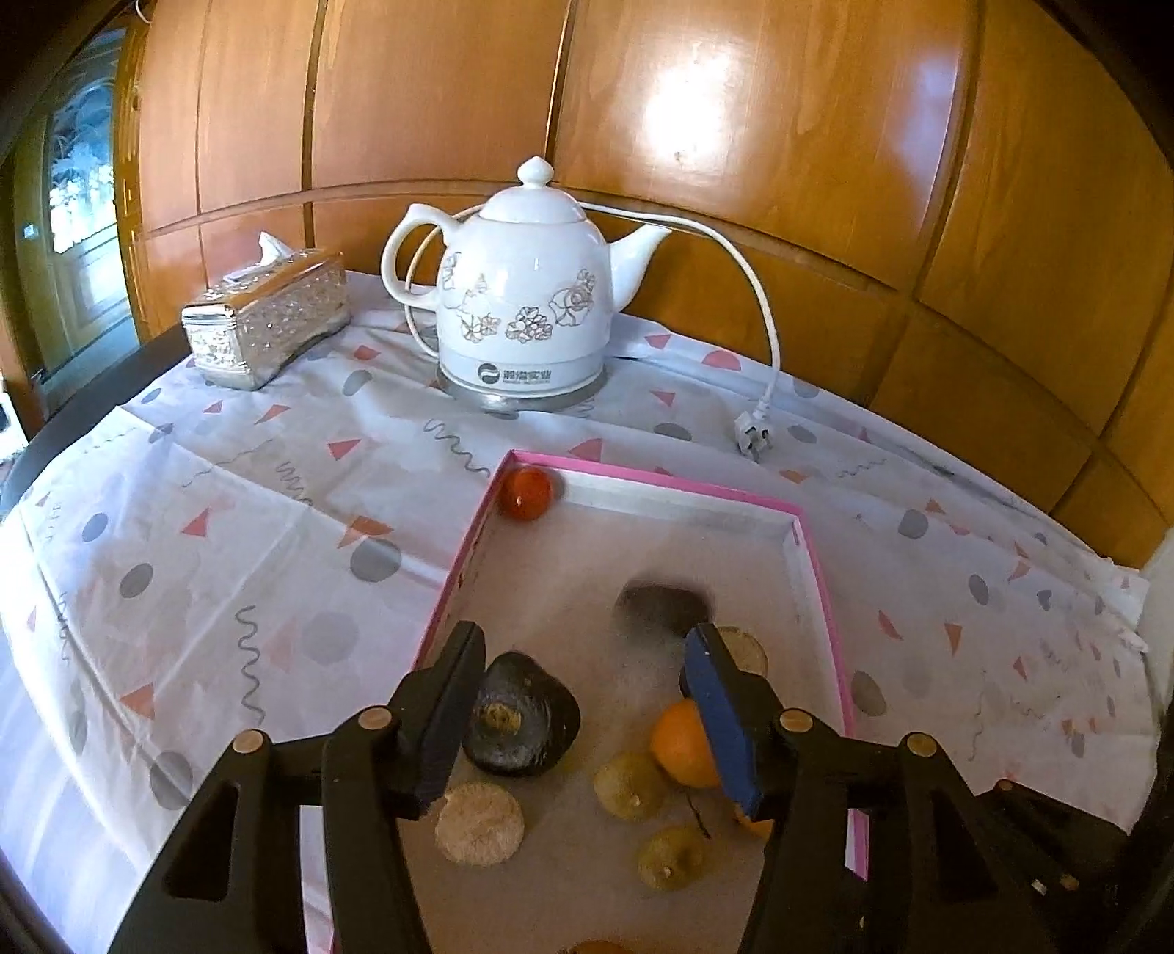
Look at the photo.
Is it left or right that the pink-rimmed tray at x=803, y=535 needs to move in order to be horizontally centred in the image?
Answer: Left.
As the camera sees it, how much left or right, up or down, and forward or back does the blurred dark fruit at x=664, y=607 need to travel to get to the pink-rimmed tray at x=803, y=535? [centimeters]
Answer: 8.7cm right, 3.6cm up, 1.5cm forward.
